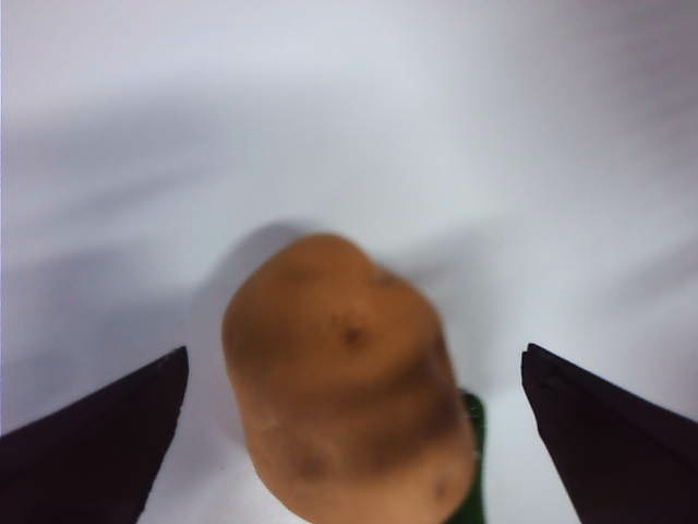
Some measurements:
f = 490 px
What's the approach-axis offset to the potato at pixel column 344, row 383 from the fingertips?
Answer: 6 mm
